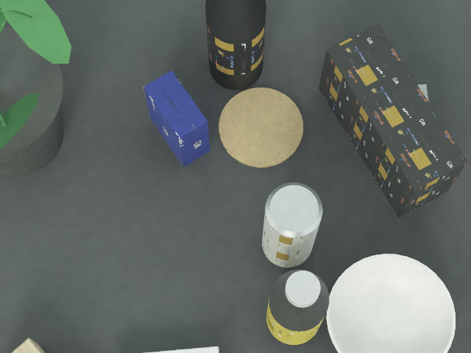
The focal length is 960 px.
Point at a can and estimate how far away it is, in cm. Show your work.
Position in the image: (291, 223)
Endpoints: (263, 222), (318, 227)
Span in the image = sqrt((318 - 263)^2 + (227 - 222)^2) = 55 px
Real span ≈ 5.1 cm
Depth = focal length * real span / span in the image = 960 * 5.1 / 55 = 89.0 cm
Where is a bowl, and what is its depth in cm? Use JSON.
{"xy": [390, 308], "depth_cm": 98.9}
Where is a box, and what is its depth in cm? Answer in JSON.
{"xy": [177, 118], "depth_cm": 96.2}
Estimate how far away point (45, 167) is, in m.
1.04
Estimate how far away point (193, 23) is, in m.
1.09
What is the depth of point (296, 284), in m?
0.83
